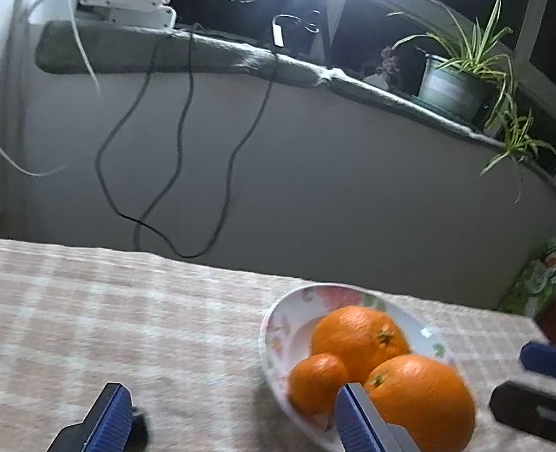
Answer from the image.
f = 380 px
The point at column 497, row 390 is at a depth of 0.125 m.
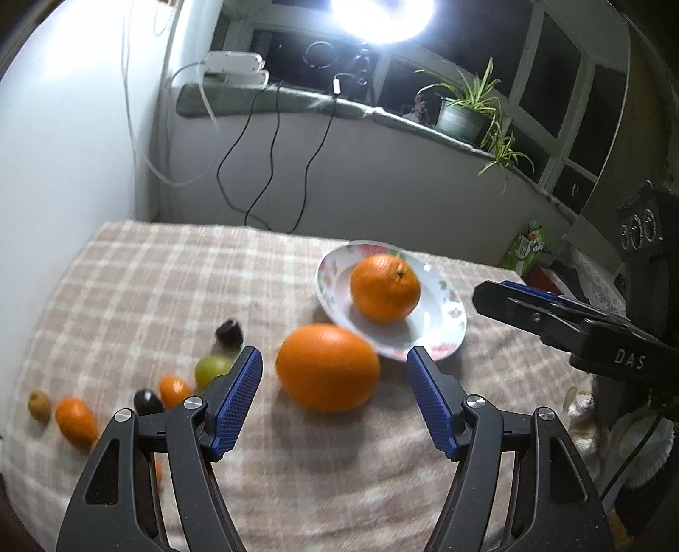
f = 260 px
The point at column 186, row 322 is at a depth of 0.217 m.
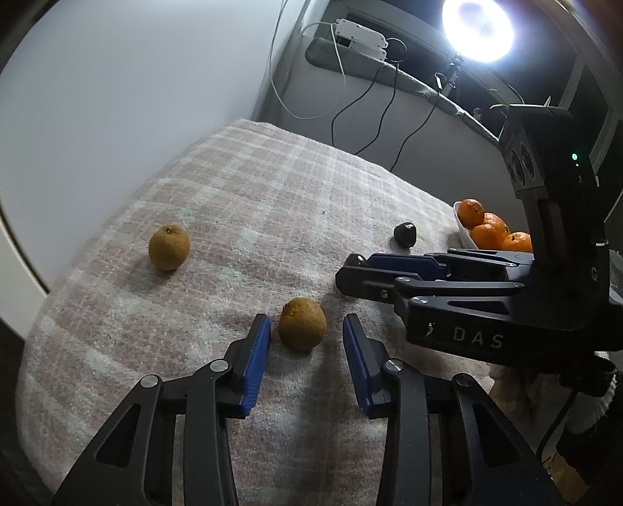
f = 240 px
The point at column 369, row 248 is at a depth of 0.207 m.
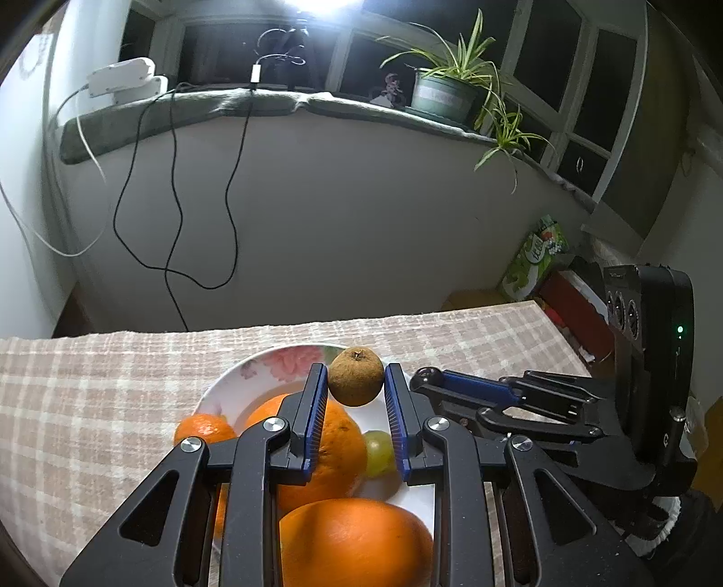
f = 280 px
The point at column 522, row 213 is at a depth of 0.662 m.
